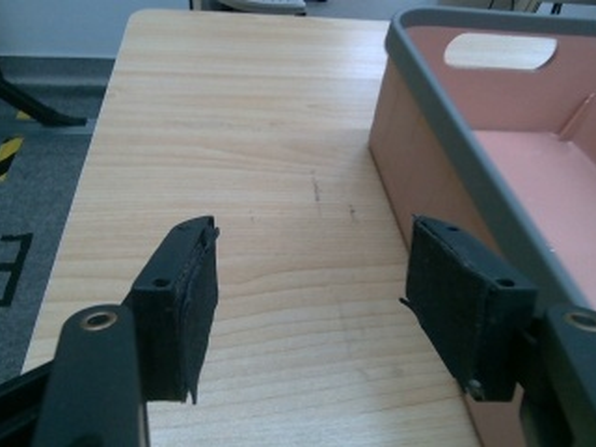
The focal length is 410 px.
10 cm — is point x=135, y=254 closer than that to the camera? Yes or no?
No.
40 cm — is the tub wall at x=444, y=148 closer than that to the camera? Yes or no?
Yes.
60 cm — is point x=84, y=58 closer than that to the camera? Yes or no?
No.
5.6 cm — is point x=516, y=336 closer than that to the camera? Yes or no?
No.
